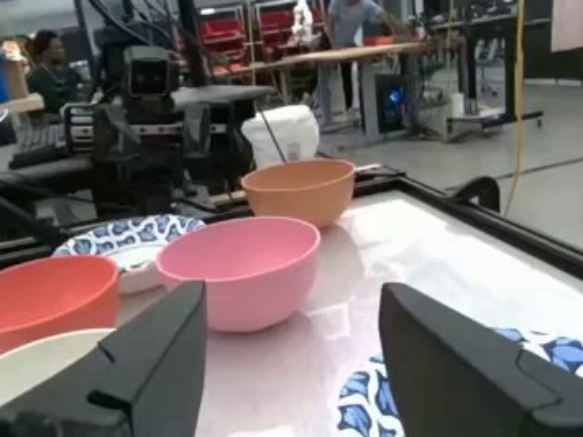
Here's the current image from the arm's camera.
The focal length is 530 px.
**Question:** How far away does the orange bowl seen at column 276, row 193 sit from the point where this was shot, in mm? Digits only.
**Answer:** 556

